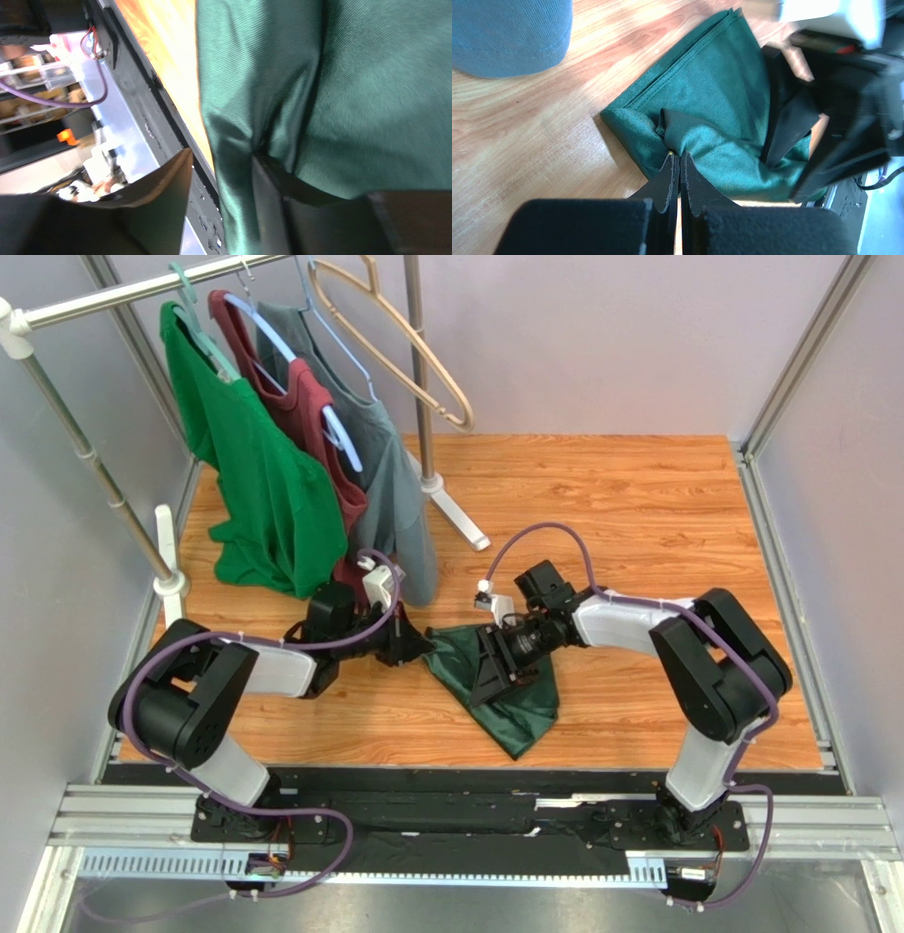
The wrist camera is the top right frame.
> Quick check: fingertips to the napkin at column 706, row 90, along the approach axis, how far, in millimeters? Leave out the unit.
87
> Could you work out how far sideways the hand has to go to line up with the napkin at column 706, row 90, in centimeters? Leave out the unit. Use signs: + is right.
+2.4
